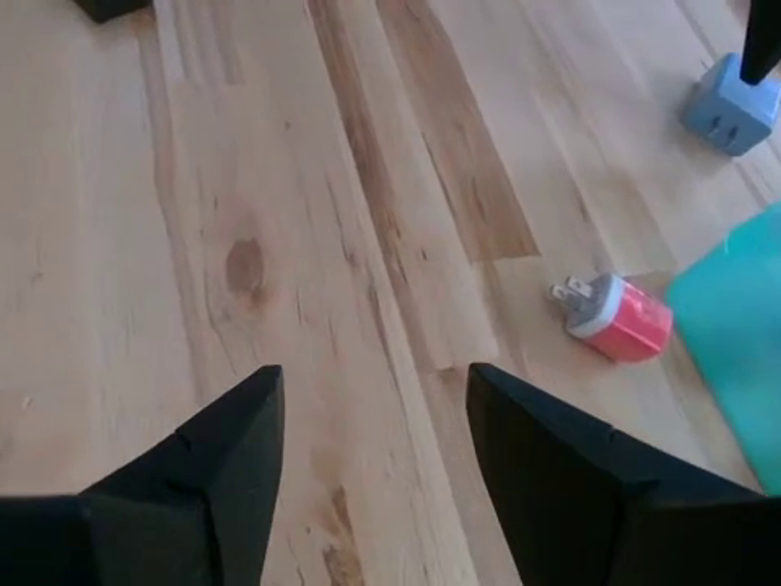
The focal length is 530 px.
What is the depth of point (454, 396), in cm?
23.1
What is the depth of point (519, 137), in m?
0.310
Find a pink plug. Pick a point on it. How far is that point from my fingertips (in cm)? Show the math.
Where the fingertips would meet: pixel (387, 382), depth ≈ 10.9 cm
Pink plug: pixel (620, 319), depth ≈ 23.6 cm
Ahead = object depth - fingertip depth = 23.6 - 10.9 = 12.7 cm
Right of the fingertips ≈ 11.7 cm
Down from the fingertips ≈ -0.6 cm
Straight-line distance = √(ahead² + right² + down²) = √(12.7² + 11.7² + (-0.6)²) = 17.3 cm
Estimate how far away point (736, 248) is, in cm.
24.1
